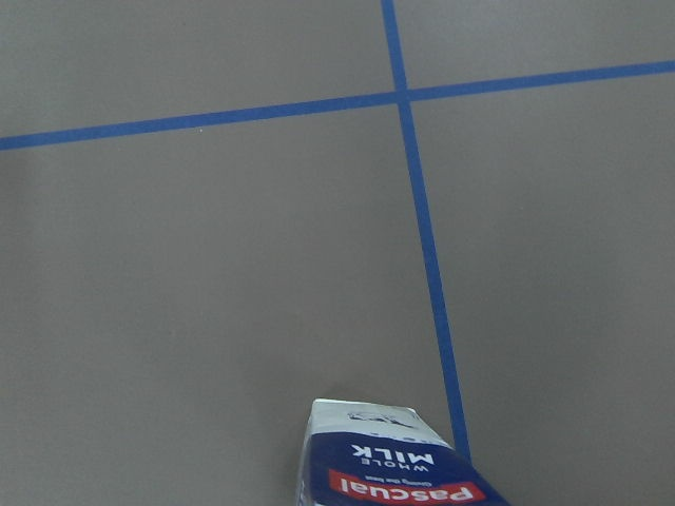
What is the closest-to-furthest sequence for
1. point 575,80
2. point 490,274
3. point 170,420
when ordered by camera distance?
point 170,420
point 490,274
point 575,80

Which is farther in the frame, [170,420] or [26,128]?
[26,128]

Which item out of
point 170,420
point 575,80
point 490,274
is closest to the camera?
point 170,420

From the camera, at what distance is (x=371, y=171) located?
1.236ft

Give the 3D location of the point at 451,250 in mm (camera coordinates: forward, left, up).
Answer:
(372, -86, 4)

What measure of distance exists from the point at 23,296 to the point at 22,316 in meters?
0.01

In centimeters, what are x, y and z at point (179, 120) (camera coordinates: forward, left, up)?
(37.6, 12.1, 10.4)

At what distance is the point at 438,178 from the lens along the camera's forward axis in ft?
1.24

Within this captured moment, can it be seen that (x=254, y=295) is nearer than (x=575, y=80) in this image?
Yes

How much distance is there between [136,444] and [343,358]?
157mm

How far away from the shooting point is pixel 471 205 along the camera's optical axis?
0.38 metres

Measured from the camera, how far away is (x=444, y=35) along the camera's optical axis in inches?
15.55

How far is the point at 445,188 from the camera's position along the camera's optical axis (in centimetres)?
37.8

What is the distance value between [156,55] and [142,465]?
30.6cm

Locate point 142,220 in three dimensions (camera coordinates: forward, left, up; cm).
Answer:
(36.5, 14.5, 2.6)

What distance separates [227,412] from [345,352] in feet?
0.31

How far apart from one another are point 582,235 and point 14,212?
1.405ft

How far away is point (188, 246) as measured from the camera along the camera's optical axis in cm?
36.4

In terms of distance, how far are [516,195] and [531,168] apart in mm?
26

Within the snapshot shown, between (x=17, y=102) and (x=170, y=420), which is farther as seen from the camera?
(x=17, y=102)

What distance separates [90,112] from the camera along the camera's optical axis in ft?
1.23

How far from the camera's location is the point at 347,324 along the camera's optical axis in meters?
0.36

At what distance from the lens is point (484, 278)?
1.213ft
